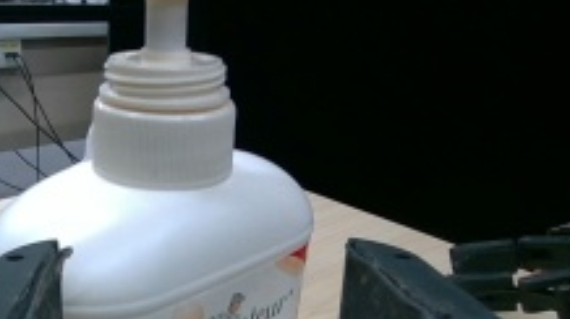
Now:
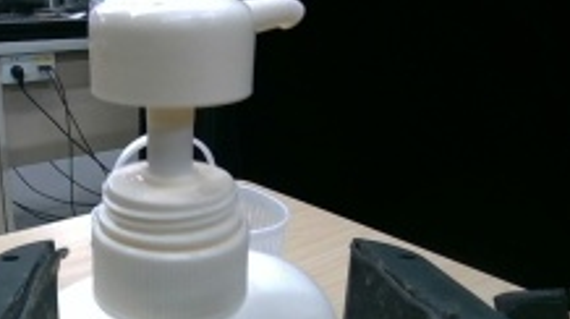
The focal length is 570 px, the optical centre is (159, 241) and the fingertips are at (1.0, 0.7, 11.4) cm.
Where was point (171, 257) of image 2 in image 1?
[167, 119]
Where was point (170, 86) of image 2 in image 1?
out of view
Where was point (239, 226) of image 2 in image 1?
[228, 99]
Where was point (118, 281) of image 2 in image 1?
[118, 145]
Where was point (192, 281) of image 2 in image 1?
[186, 143]
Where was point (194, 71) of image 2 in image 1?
out of view
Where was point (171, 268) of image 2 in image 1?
[167, 129]
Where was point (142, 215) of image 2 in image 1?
[141, 81]
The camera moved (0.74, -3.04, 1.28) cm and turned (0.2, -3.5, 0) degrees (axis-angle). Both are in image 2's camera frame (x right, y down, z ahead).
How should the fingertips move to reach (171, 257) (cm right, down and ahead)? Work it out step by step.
In image 1: (167, 119)
Lens distortion: small
Corrected for the turn = (167, 119) rotated by (-0.2, 3.5, 0) degrees = (202, 121)
Disparity in y = 121 - 257 = -136 px
Pixels from centre = 121 - 241 = -120 px
Depth = (focal length * move down - pixels from centre * move ahead) / disparity = (570 * (-3.04) - (-120) * 1.28) / (-136) = (-1732.8 - (-153.6)) / (-136) = -1579.2 / (-136) = 11.6 cm
Right of the camera = (x - centre x) * depth / focal length = (171 - 159) * 11.6 / 570 = 0.2 cm
Down from the camera = (y - centre y) * depth / focal length = (257 - 241) * 11.6 / 570 = 0.3 cm
Offset = (right, down, depth) - fingertips = (0.2, 0.3, 11.6) - (1.0, 0.7, 11.4) = (-0.8, -0.4, 0.2) cm
If I closed now, would that point be between the fingertips? yes
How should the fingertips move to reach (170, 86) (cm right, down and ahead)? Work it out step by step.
In image 1: out of view, so can't triangulate
Depth by eye: about 10.0 cm
Right of the camera = (x - centre x) * depth / focal length = (170 - 159) * 10.0 / 570 = 0.2 cm
Down from the camera = (y - centre y) * depth / focal length = (86 - 241) * 10.0 / 570 = -2.7 cm
Offset = (right, down, depth) - fingertips = (0.2, -2.7, 10.0) - (1.0, 0.7, 11.4) = (-0.8, -3.4, -1.4) cm
If I closed now, would that point be between the fingertips? no
